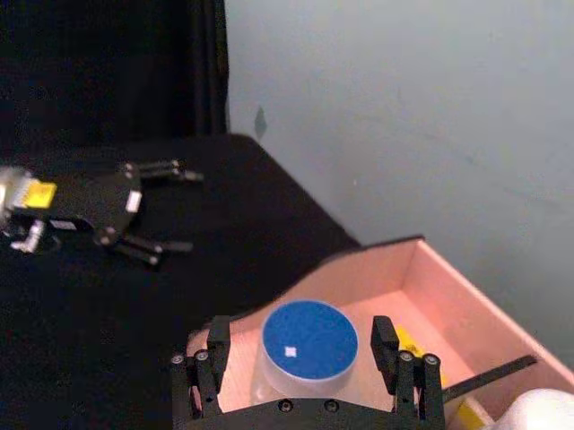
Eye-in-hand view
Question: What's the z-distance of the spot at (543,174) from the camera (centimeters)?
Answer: 25.8 centimeters.

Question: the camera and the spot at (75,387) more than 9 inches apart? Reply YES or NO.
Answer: YES.

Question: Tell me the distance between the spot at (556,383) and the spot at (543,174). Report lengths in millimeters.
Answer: 147 millimeters.

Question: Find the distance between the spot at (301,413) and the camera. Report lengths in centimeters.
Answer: 10.2 centimeters.

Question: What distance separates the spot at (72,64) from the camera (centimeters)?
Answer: 71.3 centimeters.

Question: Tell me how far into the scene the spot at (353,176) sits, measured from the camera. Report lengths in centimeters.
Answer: 48.0 centimeters.

